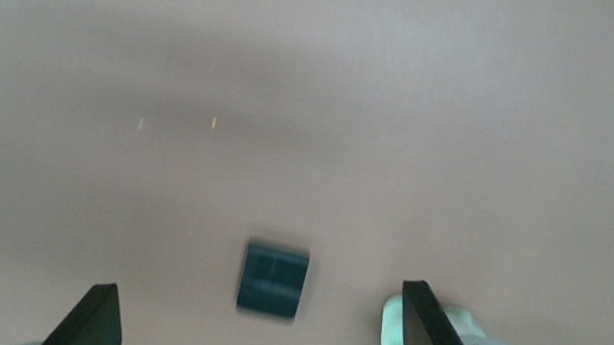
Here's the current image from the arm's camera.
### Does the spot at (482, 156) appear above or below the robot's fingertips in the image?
above

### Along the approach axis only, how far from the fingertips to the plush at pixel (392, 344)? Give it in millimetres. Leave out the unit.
303

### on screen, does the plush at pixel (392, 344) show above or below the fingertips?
below

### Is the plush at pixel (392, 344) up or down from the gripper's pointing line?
down

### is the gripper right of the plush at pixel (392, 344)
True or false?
false

